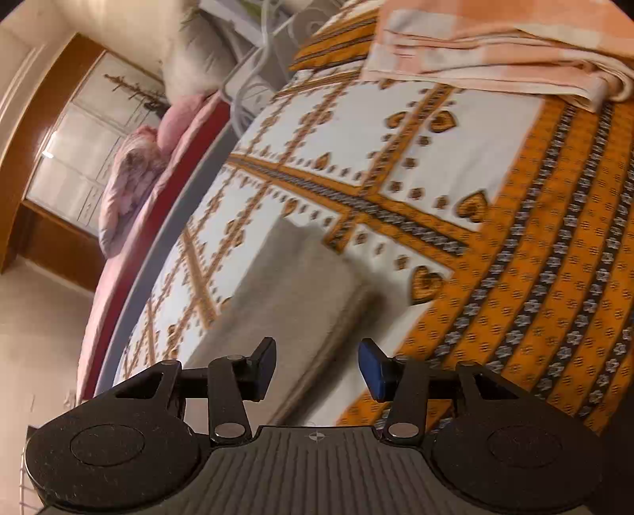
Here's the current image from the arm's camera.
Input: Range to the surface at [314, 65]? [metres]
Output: Around 0.514 metres
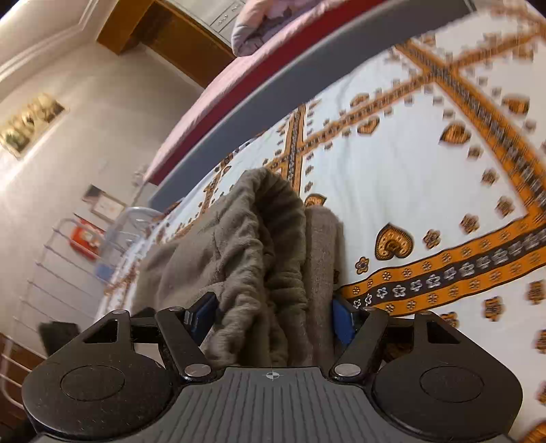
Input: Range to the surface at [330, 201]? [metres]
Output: Around 0.200 metres
